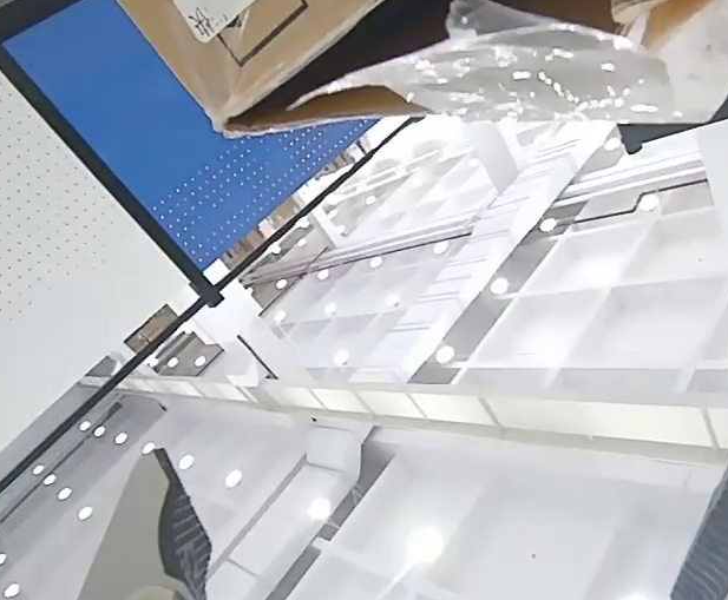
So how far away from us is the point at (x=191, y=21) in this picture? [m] 0.171 metres
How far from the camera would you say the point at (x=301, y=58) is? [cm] 15.8 centimetres
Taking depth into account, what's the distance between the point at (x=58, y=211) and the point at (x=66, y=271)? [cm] 20.6 centimetres
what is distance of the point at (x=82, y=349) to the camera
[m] 2.186 metres
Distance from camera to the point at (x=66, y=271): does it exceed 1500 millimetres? yes
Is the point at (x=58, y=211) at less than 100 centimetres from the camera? no
